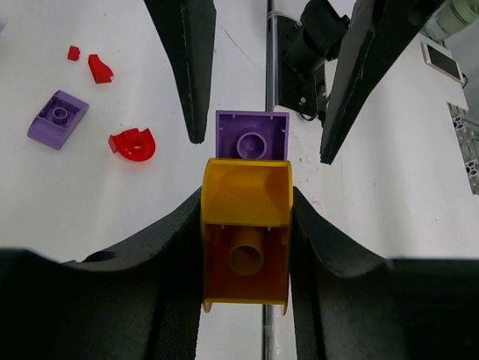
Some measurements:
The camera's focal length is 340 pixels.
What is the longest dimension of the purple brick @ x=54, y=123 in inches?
2.3
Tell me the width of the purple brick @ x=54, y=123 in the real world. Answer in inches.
1.4
